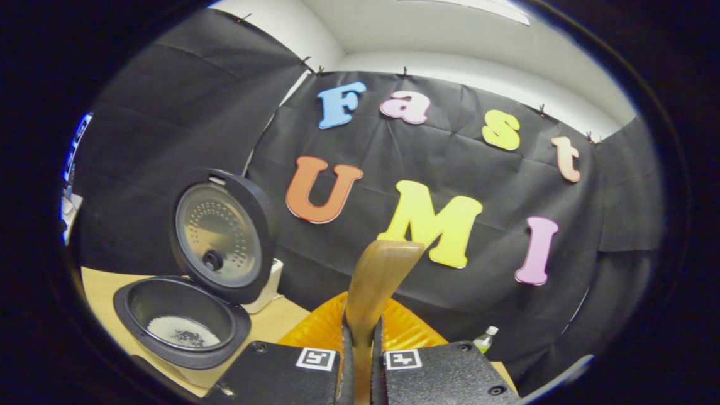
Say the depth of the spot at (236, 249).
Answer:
Approximately 11.2 inches
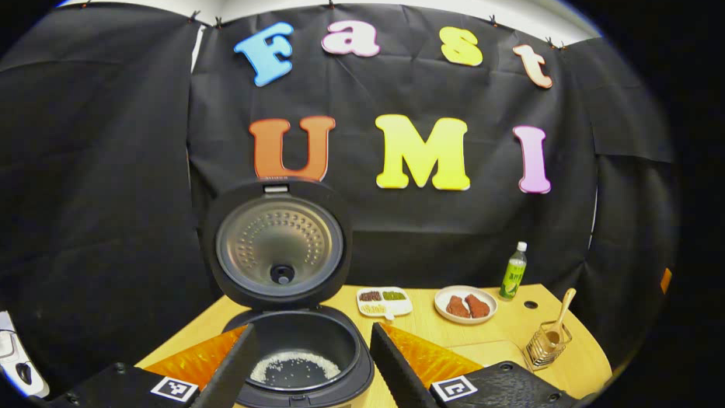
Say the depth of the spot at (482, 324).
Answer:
Approximately 19.7 inches
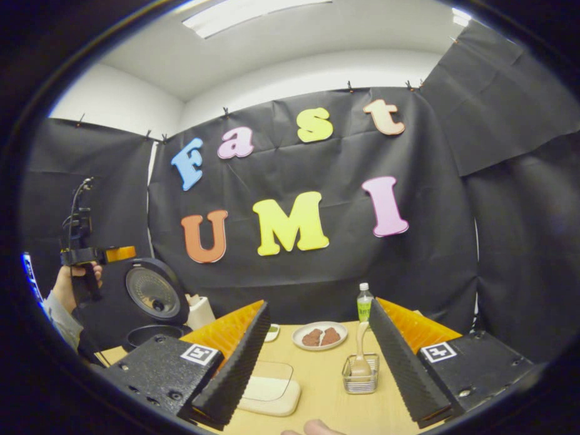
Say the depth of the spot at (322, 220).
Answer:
Approximately 37.0 inches
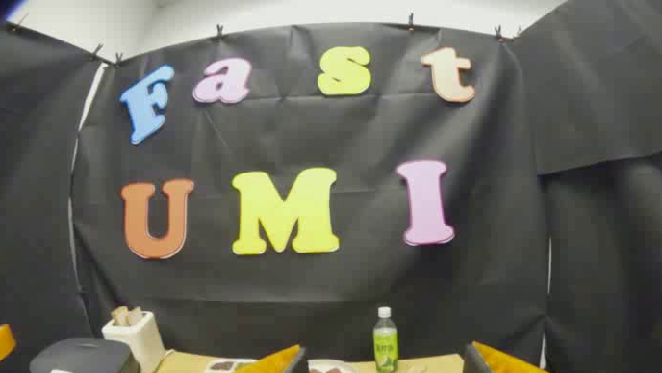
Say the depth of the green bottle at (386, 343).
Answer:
Approximately 25.9 inches
